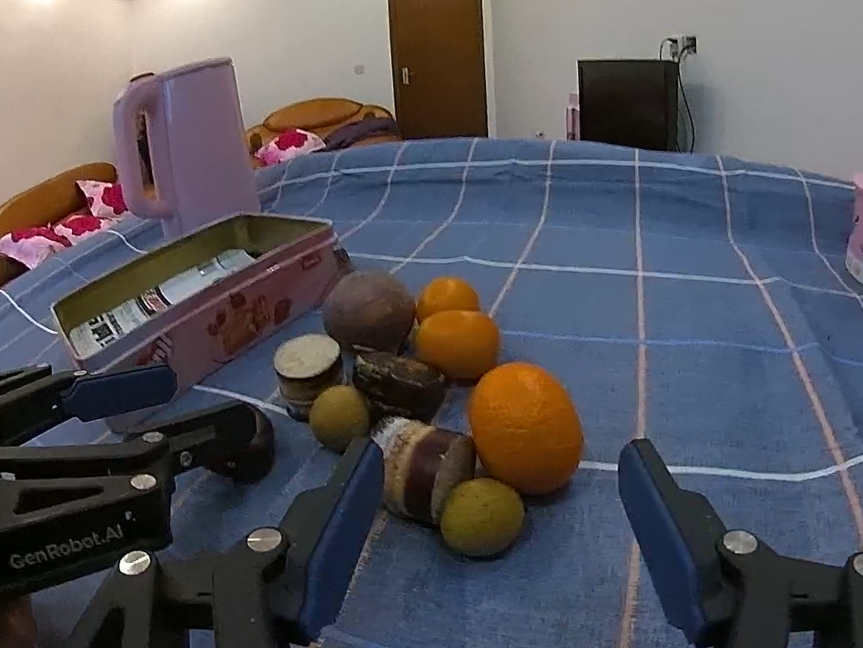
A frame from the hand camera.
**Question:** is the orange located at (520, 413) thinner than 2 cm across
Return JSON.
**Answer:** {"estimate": false}

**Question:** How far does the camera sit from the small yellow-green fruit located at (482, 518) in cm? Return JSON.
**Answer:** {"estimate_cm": 13.7}

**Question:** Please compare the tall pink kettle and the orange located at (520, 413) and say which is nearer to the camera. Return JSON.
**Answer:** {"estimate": "orange"}

